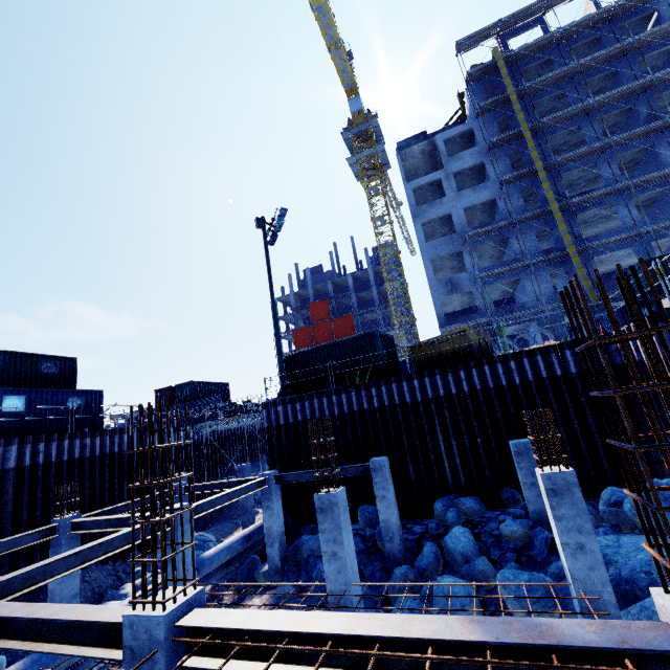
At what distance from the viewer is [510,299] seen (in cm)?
3616

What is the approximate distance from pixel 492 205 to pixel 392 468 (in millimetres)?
29067

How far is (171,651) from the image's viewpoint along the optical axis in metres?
3.47

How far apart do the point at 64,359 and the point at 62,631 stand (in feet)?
72.7

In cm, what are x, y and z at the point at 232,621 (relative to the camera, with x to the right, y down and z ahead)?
(-105, 295, 345)

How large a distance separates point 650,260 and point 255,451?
3641 cm

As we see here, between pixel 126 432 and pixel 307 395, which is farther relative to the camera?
pixel 126 432

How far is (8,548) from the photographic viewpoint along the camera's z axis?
10.1 m

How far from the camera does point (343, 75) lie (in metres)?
50.0

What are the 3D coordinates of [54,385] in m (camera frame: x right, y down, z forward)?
(-17.23, 3.12, 20.61)

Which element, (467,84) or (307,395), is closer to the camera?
(307,395)

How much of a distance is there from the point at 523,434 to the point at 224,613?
13070mm

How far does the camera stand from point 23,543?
10.4 m

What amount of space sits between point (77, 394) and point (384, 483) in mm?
18188

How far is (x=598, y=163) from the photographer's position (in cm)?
2820

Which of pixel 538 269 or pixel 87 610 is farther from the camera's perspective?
pixel 538 269

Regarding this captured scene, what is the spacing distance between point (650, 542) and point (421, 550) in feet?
37.2

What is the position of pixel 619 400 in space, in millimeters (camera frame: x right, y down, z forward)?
(2108, 485, 2484)

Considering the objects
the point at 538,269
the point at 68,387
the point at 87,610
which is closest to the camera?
the point at 87,610

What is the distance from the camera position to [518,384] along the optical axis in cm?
1358

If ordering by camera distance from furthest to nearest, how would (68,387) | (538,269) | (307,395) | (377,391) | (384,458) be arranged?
1. (538,269)
2. (68,387)
3. (307,395)
4. (377,391)
5. (384,458)

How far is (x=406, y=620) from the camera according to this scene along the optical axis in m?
2.99

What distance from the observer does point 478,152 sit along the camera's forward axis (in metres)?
32.1
